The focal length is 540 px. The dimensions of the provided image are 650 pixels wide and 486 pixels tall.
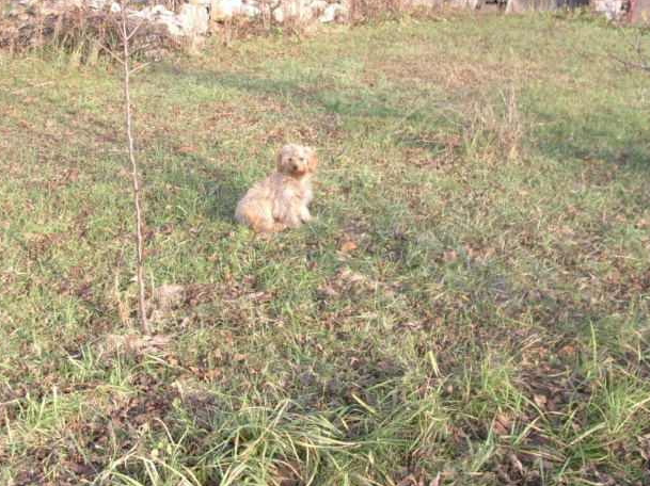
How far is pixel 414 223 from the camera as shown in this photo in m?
5.53

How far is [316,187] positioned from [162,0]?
8.55 meters

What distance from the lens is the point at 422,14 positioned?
672 inches

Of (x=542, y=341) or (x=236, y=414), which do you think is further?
(x=542, y=341)

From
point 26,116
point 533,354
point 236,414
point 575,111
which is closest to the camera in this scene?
point 236,414

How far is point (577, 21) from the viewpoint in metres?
18.8

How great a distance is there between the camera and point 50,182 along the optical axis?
5880 mm

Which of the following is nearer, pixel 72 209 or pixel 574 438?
pixel 574 438

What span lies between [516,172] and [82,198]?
5.07 m

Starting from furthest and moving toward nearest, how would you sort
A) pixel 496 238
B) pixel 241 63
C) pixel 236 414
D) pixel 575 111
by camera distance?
pixel 241 63 → pixel 575 111 → pixel 496 238 → pixel 236 414

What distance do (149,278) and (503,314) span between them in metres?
2.81

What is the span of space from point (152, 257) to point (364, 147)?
141 inches

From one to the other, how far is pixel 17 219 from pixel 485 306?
431 cm

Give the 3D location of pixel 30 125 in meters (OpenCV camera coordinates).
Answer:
(-4.05, -1.62, 7.43)

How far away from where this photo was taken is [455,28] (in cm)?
1601

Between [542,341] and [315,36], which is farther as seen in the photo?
[315,36]

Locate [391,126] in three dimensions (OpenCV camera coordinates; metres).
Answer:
(0.97, -1.72, 7.95)

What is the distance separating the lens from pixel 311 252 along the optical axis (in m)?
4.94

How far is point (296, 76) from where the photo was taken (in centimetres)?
1036

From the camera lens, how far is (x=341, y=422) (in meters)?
3.17

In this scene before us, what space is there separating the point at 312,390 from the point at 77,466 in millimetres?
1377

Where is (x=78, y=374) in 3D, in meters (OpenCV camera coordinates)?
(-1.54, 0.82, 3.37)

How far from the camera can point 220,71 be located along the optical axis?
10.4 metres
